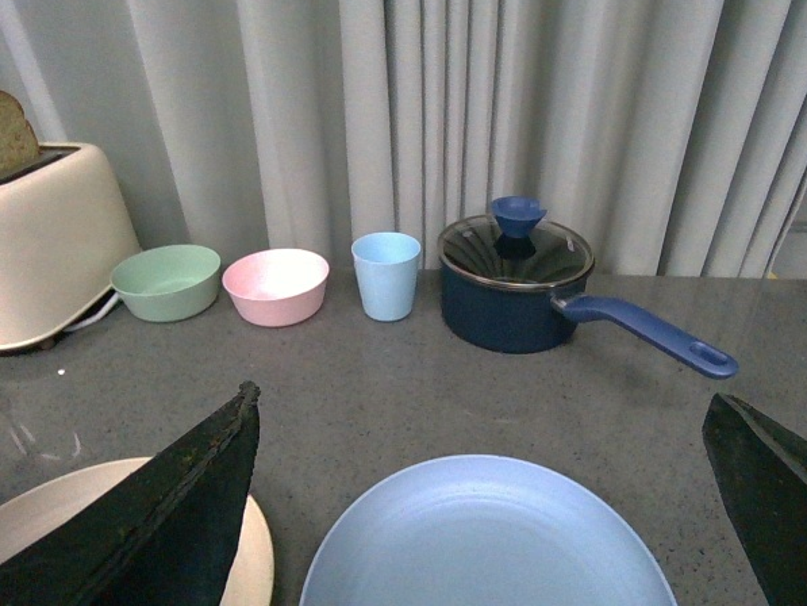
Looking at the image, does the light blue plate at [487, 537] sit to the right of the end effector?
yes
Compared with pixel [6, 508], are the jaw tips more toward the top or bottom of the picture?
The jaw tips are closer to the top edge than pixel [6, 508].
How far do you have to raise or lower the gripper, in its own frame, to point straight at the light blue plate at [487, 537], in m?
The gripper should go 0.266 meters down.
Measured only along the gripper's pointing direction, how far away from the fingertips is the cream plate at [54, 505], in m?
0.167 meters forward.
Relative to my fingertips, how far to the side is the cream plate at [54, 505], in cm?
Best guess: 27.0 centimeters left.
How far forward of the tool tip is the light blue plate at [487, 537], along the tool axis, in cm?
Roughly 15.9 centimeters ahead of the tips.
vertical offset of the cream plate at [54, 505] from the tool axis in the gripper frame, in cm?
Move 24.4 centimeters down.
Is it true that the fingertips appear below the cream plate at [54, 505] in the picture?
No.
